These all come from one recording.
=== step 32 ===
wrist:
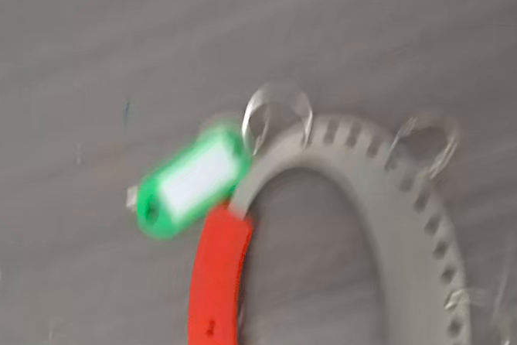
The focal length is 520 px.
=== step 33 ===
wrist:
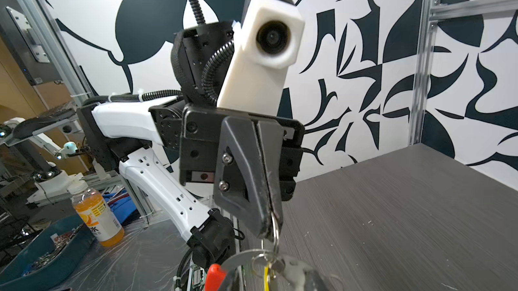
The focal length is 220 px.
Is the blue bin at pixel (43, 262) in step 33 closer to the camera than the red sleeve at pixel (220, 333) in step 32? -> No
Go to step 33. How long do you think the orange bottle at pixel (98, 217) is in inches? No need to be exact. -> 8
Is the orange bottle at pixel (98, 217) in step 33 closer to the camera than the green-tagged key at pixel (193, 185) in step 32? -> No
